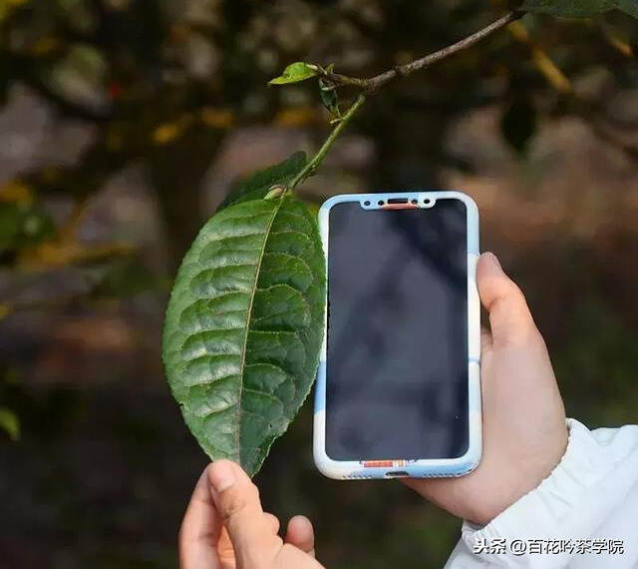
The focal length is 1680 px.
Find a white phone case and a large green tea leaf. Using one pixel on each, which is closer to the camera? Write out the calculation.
White phone case: at (473, 359), depth ≈ 89.8 cm
Large green tea leaf: at (247, 325), depth ≈ 72.8 cm
Comparison: 72.8 < 89.8
Closer: large green tea leaf
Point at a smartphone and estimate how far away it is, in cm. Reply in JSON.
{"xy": [399, 337], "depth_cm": 91.8}
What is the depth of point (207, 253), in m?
0.735
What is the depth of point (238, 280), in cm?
73.3
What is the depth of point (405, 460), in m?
0.878
